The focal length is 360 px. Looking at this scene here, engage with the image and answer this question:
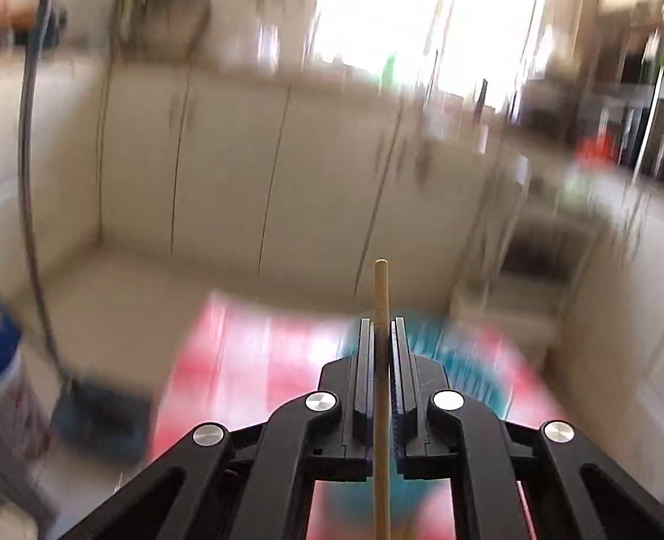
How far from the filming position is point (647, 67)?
0.900 metres

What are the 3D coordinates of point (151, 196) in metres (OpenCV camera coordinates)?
(-0.722, -0.271, 1.286)

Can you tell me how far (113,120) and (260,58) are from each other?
74.9 centimetres

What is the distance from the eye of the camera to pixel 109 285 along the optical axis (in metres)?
1.232

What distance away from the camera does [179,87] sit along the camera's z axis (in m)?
1.100

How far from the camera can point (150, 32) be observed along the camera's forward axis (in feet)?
4.367

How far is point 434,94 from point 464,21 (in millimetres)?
435

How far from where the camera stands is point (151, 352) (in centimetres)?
102.5

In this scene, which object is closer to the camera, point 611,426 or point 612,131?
point 611,426

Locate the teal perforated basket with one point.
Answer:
(467, 362)

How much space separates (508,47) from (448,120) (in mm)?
870

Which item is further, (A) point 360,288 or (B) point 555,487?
(A) point 360,288

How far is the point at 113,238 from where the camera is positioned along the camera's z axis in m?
1.389

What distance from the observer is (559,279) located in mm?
1144

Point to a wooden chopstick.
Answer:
(381,291)

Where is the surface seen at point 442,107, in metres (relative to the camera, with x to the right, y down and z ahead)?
(0.533, -0.795, 1.589)

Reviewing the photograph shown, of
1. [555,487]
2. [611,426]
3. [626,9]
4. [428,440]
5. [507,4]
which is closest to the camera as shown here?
[555,487]

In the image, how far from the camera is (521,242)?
4.060 feet

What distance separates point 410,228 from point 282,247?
47.2 cm
